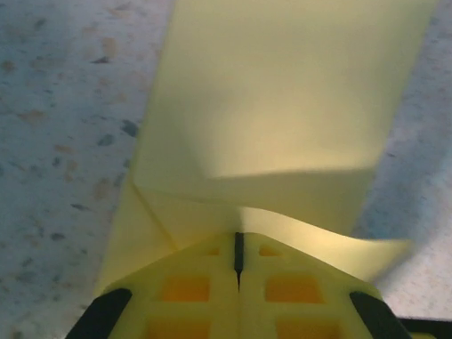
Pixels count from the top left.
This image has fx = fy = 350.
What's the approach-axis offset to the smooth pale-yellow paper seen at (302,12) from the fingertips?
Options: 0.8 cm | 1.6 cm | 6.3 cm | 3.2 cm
3.2 cm
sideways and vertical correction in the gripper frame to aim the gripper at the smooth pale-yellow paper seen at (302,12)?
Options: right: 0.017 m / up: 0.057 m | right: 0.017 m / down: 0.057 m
right: 0.017 m / up: 0.057 m
